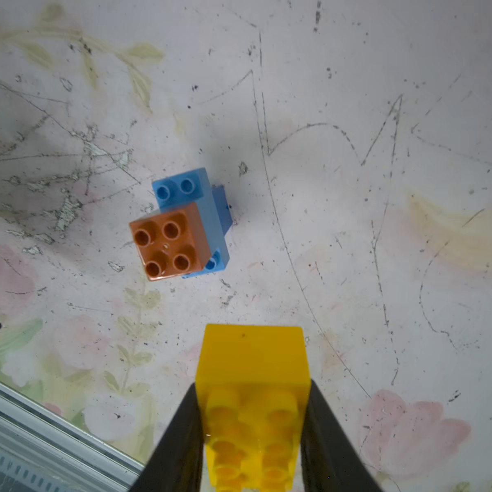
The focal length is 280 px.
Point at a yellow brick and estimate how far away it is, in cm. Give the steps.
Location: (252, 371)
Edge pixels: (200, 407), (304, 410)
Span in pixels = √((304 - 200)² + (410 - 407)²) = 104 px
Actual span ≈ 2.9 cm
Depth = focal length × actual span / span in pixels = 280 × 2.9 / 104 = 7.8 cm
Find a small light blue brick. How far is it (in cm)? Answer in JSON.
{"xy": [184, 188], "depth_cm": 17.0}
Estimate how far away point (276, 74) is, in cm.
20.1
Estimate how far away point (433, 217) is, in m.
0.217
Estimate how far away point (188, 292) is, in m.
0.258
